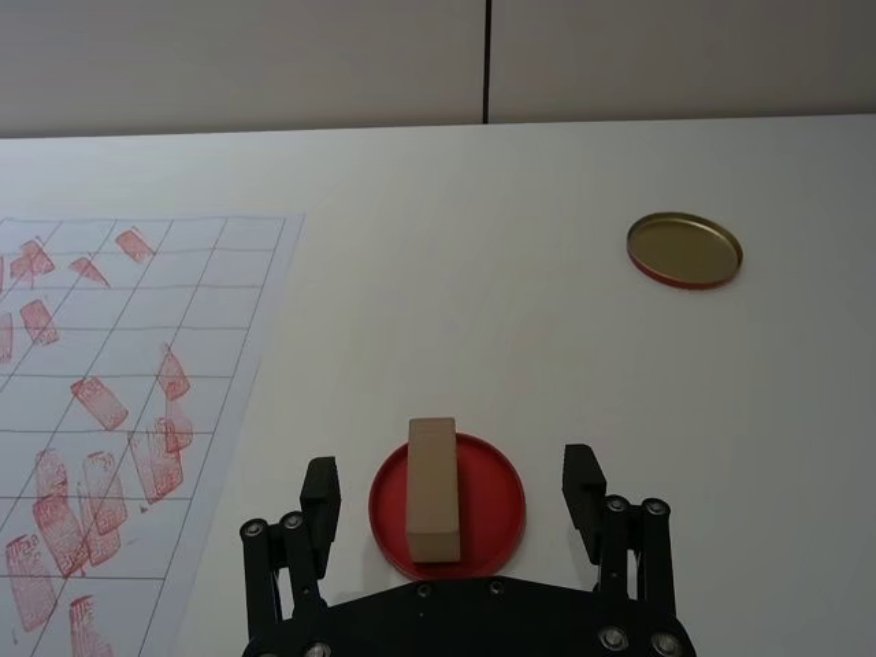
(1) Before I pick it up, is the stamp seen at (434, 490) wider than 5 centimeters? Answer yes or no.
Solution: no
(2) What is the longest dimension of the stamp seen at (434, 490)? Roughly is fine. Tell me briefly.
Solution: Approximately 5 centimeters.
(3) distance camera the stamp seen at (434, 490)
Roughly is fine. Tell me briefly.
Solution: The camera is 20 centimeters from the stamp seen at (434, 490).
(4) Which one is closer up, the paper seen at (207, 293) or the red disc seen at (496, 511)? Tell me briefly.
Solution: The red disc is nearer the lens.
